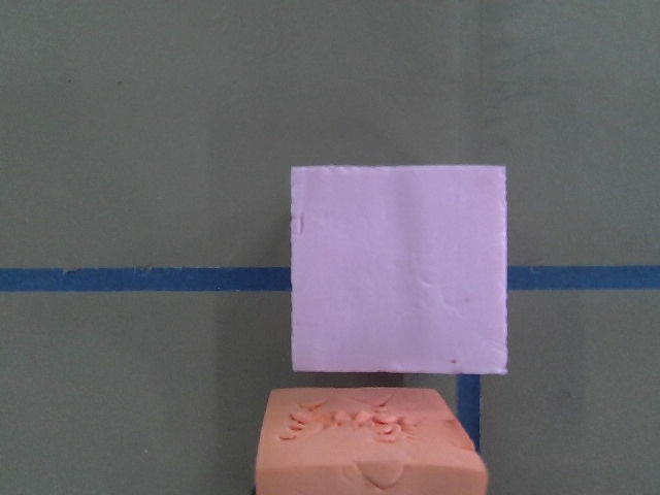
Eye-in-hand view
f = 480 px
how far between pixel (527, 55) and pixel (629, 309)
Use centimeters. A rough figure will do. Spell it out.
eleven centimetres

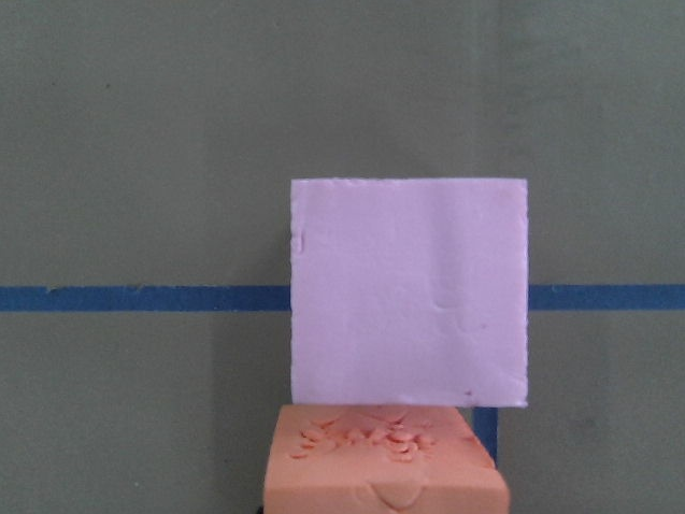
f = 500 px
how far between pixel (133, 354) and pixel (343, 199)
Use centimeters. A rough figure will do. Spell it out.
eleven centimetres

